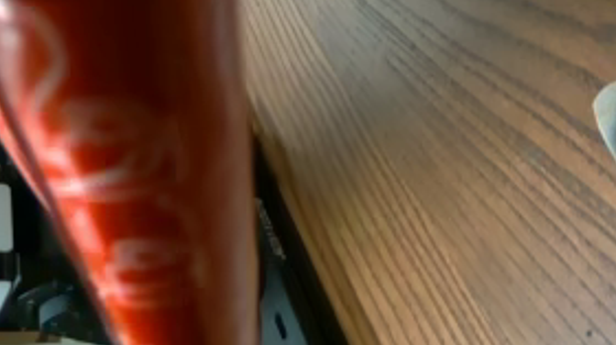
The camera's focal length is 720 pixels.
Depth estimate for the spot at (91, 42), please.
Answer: 4.1 cm
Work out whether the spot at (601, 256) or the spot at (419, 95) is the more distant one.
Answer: The spot at (419, 95)
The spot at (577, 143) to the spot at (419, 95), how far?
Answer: 9.1 cm
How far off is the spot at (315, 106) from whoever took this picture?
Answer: 41.4 cm
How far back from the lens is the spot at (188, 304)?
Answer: 5.5 cm
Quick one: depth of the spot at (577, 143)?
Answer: 26.9 cm
